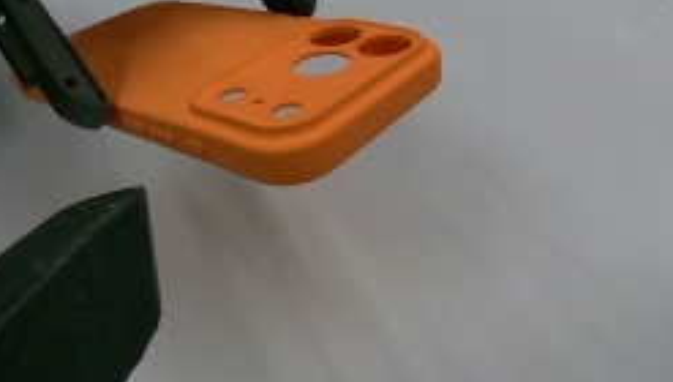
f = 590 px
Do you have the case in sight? yes
